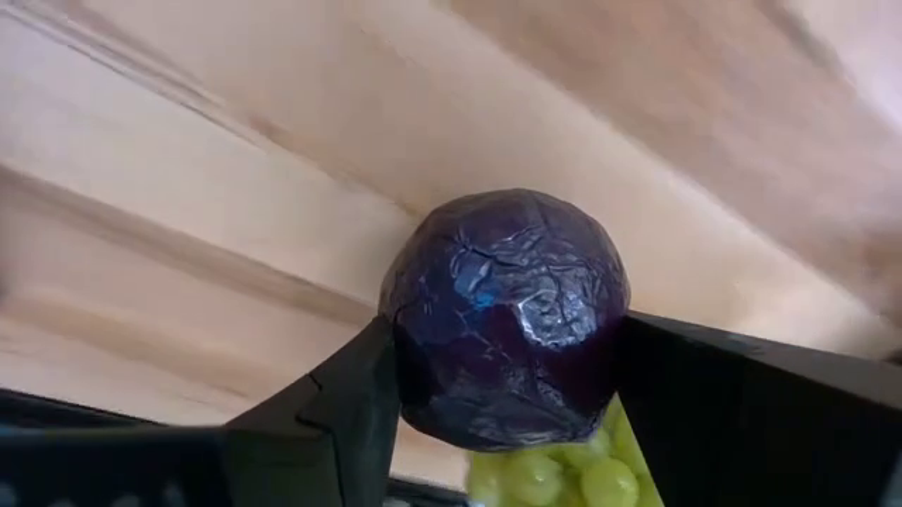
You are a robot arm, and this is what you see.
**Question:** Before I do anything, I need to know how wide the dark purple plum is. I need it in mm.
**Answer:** 48 mm

